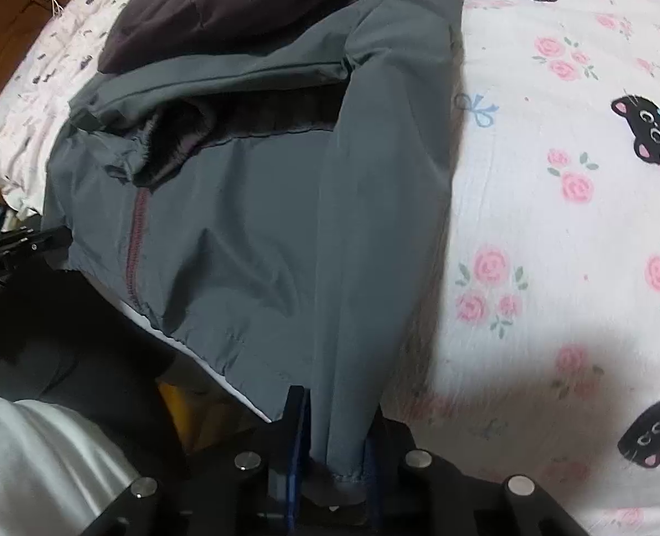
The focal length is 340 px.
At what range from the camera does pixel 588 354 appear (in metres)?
0.099

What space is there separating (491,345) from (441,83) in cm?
10.0

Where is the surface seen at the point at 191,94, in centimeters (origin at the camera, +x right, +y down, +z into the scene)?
(-6.7, -8.7, 14.3)

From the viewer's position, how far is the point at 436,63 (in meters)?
0.110

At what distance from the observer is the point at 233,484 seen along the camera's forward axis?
6.1cm

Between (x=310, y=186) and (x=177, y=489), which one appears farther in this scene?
(x=310, y=186)

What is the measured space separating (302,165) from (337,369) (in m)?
0.090

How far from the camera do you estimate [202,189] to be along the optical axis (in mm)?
159

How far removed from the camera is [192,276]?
0.515 ft

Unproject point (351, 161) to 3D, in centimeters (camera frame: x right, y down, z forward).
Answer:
(0.7, -3.4, 10.6)

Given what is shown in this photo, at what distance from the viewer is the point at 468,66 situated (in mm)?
137

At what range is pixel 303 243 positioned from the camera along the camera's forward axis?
0.137 m

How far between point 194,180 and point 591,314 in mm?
189

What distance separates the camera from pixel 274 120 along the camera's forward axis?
15.2cm

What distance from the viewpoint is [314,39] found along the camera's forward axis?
4.80 inches

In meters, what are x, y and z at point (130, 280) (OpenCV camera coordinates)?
(-0.118, 0.004, 0.178)

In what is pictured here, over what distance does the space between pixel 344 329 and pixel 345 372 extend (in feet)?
0.039

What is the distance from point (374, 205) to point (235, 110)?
10.7 cm

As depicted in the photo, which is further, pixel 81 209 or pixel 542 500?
pixel 81 209

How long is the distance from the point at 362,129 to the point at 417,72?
1.37 inches

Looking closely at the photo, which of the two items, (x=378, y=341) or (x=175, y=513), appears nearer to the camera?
(x=175, y=513)

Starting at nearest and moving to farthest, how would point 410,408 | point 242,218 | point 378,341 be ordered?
point 378,341, point 410,408, point 242,218

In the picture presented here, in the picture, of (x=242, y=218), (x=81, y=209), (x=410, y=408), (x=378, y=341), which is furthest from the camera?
(x=81, y=209)
